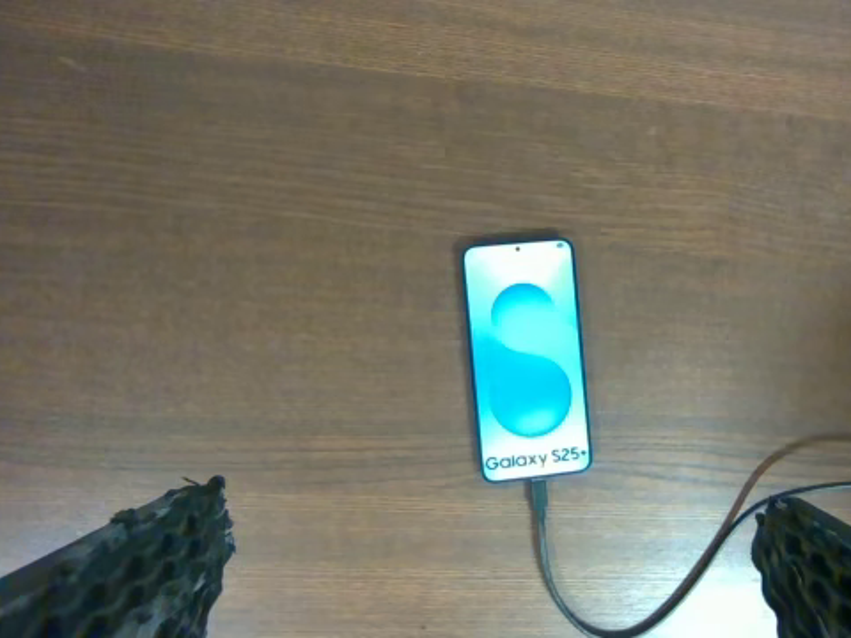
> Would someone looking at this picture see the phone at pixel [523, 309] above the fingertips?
yes
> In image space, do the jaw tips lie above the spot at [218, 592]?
yes
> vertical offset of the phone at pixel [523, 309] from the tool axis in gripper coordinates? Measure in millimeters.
91 down
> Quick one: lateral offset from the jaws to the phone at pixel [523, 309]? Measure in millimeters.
14 to the right
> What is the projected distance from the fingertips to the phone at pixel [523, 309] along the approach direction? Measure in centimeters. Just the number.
27.8
